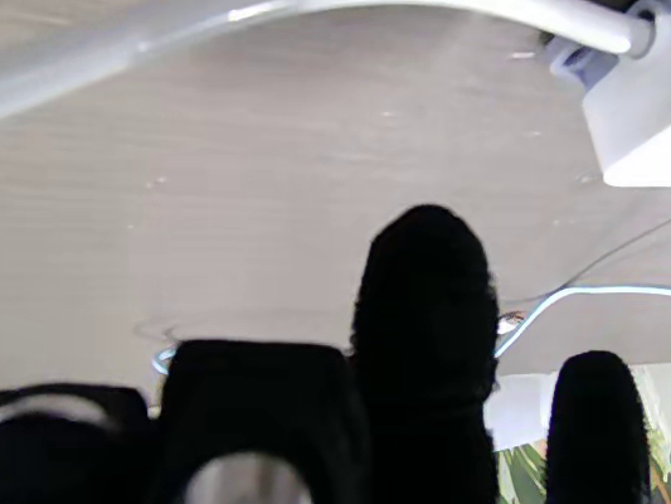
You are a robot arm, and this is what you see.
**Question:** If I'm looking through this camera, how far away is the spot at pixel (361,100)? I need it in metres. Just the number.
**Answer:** 0.155

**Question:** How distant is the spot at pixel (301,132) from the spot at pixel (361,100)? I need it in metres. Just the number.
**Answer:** 0.017

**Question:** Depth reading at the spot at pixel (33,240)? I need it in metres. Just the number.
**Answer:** 0.193

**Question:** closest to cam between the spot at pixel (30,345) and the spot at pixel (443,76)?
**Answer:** spot at pixel (443,76)

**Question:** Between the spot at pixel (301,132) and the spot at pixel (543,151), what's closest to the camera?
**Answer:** spot at pixel (301,132)

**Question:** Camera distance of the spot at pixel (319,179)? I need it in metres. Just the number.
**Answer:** 0.187

